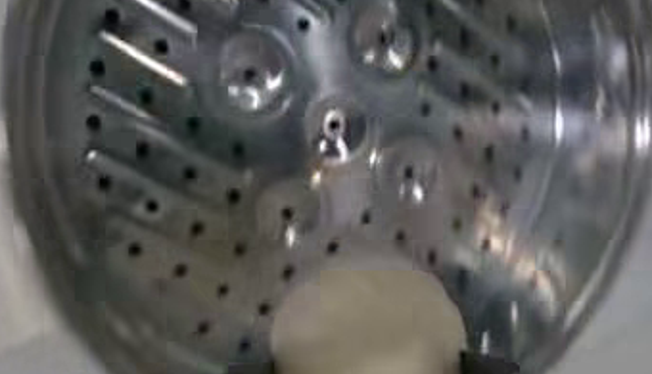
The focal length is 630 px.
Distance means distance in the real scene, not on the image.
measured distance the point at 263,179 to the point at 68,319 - 12.3 cm.
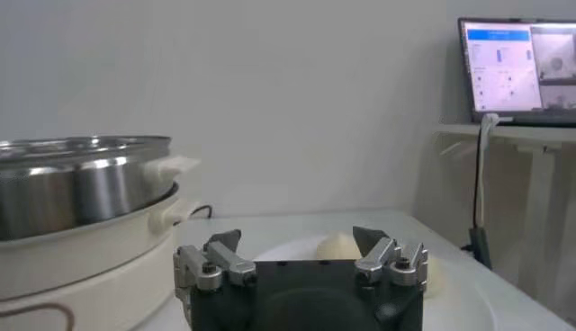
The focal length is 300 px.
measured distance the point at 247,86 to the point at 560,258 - 78.0 cm.
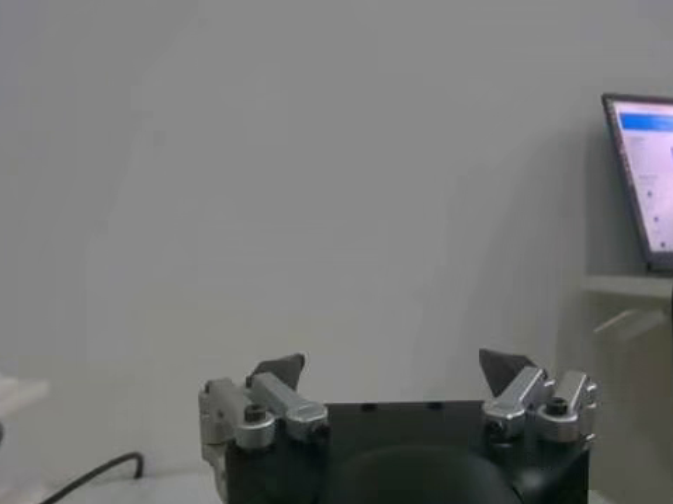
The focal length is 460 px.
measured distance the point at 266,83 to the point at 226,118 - 6.9 cm.
